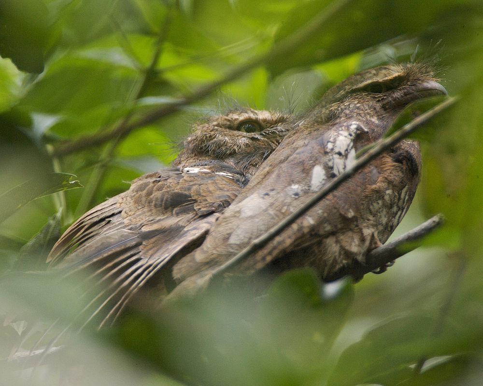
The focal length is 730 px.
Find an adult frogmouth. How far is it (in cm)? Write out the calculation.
Position in the image: (314, 169)
Edge pixels: (175, 293), (434, 76)
Size in pixels = √((434 - 175)² + (293 - 76)²) = 338 px
Actual size ≈ 21.1 cm
Depth = focal length · actual size / size in pixels = 730 · 21.1 / 338 = 45.6 cm
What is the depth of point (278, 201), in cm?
43.7
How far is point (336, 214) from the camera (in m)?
0.440
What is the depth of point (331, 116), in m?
0.520
